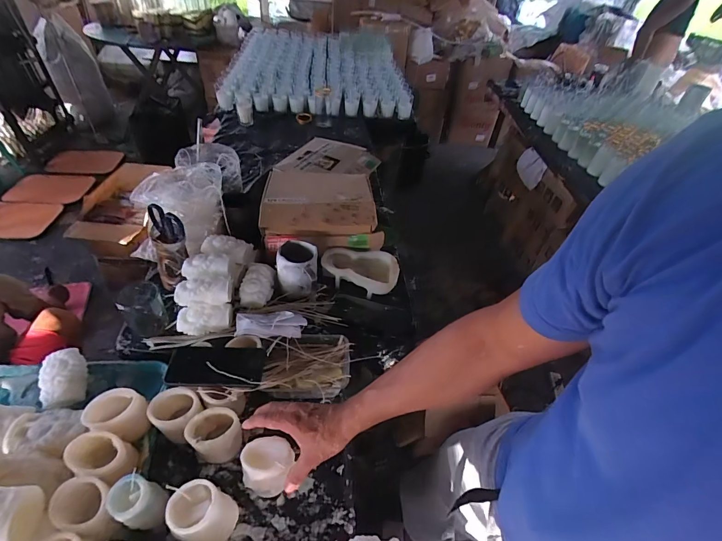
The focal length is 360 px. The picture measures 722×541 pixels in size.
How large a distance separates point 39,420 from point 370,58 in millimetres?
1952

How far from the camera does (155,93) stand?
7.510 feet

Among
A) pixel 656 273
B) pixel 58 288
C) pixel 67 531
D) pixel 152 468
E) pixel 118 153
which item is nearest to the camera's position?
pixel 656 273

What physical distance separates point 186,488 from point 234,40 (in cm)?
270.4

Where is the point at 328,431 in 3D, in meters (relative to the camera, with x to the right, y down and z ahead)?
(-0.045, 0.225, 0.504)

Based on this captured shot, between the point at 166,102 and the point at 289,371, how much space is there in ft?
7.865

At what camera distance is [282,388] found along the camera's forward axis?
631 mm

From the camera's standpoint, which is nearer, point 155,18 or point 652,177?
point 652,177

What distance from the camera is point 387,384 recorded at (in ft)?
1.622

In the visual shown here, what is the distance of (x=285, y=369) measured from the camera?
0.650 meters

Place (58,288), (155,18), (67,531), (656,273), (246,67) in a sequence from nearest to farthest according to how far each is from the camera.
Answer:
(656,273) → (67,531) → (58,288) → (246,67) → (155,18)

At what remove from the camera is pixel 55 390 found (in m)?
0.601

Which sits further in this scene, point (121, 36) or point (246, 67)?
point (121, 36)

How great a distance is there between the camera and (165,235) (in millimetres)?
717

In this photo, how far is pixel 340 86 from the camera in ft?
5.230

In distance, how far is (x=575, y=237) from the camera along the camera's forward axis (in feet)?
0.962

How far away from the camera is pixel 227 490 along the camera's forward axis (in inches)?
22.43

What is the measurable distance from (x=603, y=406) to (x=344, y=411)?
0.348 m

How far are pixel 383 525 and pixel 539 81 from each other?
221.1 cm

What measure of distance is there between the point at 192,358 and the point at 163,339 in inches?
3.99

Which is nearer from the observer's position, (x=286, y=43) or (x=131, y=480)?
(x=131, y=480)

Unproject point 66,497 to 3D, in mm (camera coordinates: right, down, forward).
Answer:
(-400, 308, 490)

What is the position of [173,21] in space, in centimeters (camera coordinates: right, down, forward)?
(-112.9, -150.0, 217.0)
